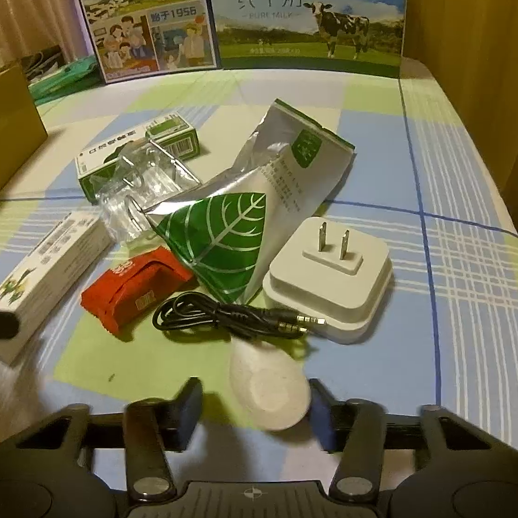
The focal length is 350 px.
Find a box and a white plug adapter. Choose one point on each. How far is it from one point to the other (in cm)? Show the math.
Box: at (43, 276), depth ≈ 20.0 cm
White plug adapter: at (331, 272), depth ≈ 17.8 cm
Offset across the image ≈ 17.9 cm
Depth offset = 20.0 - 17.8 = 2.2 cm
Total distance = √(offset across the image² + depth offset²) = √(17.9² + 2.2²) = 18.0 cm
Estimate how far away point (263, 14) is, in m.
0.367
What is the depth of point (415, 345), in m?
0.178
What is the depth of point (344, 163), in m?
0.260
